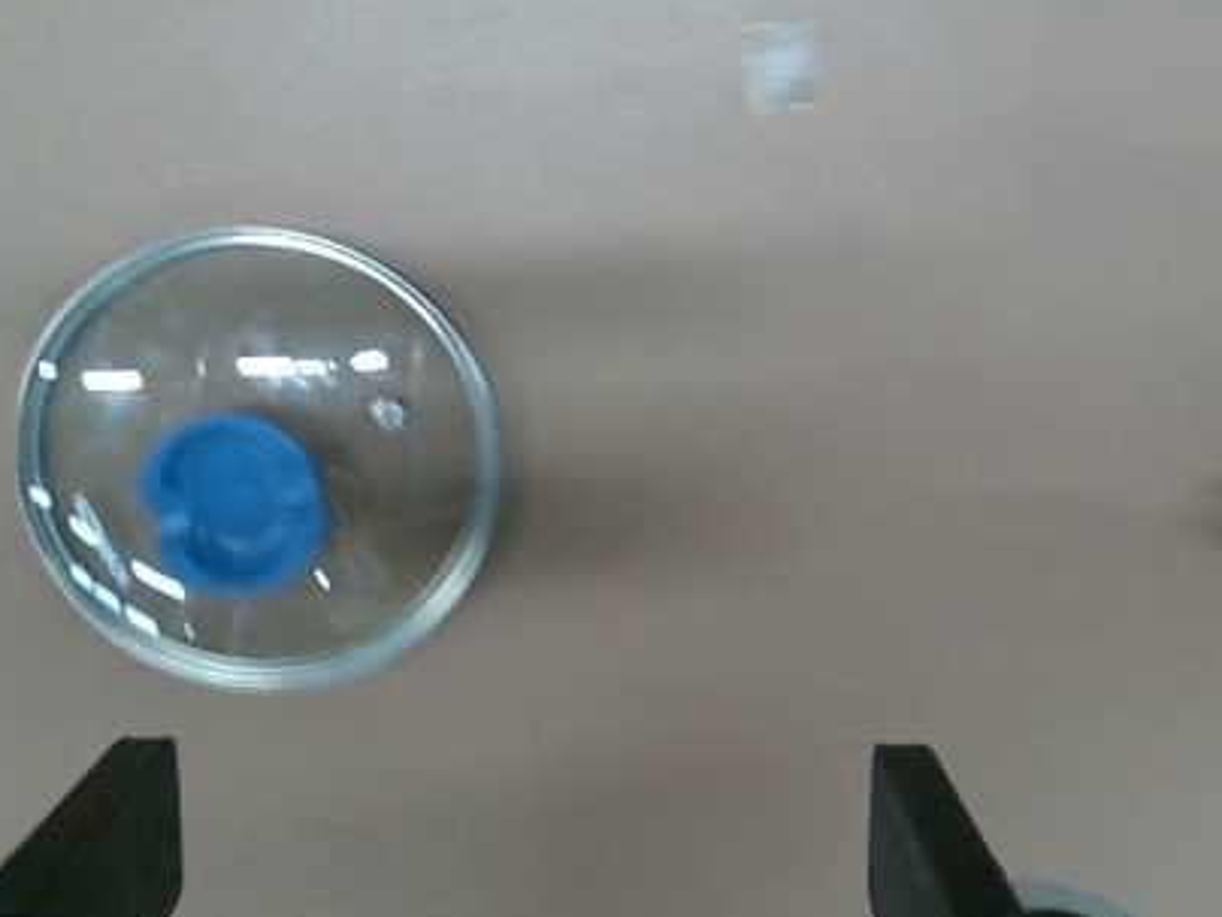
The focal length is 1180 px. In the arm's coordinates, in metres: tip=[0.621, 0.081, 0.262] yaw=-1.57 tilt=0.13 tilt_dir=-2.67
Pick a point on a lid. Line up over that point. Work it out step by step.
Lid: at (264, 446)
Where the gripper would land: (531, 340)
Gap right in the image ≈ -0.089 m
Gap up in the image ≈ -0.023 m
Image right, in the arm's axes = (cos(yaw), sin(yaw)) = (cos(-1.57), sin(-1.57)) = (0.001, -1.000)
Image up, in the arm's axes = (-sin(yaw), cos(yaw)) = (1.000, 0.001)
Move = gap right · image right + gap up · image up = -0.089 · (0.001, -1.000) + (-0.023) · (1.000, 0.001) = (-0.023, 0.089) m
Goal = tip + move = (0.621, 0.081) + (-0.023, 0.089) = (0.598, 0.170) m
Length of the move = √((-0.023)² + 0.089²) = 0.092 m
Lined up already (within 0.02 m)? 0.092 ≥ 0.02, so no
